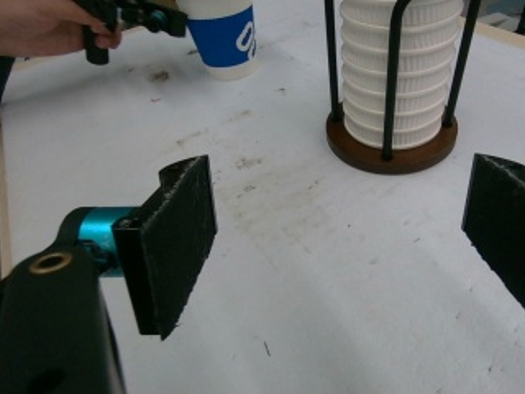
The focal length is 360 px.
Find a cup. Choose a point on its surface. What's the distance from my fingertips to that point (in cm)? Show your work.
Where the fingertips would meet: pixel (339, 217), depth ≈ 11.2 cm
Cup: pixel (220, 18), depth ≈ 34.4 cm
Forward = object depth - fingertip depth = 34.4 - 11.2 = 23.2 cm
Right of the fingertips ≈ -9.7 cm
Down from the fingertips ≈ -17.8 cm
Total distance = sqrt(forward^2 + right^2 + down^2) = sqrt(23.2^2 + (-9.7)^2 + (-17.8)^2) = 30.8 cm
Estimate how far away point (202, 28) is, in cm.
35.1
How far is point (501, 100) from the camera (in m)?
0.32
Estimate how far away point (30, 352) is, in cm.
4.8
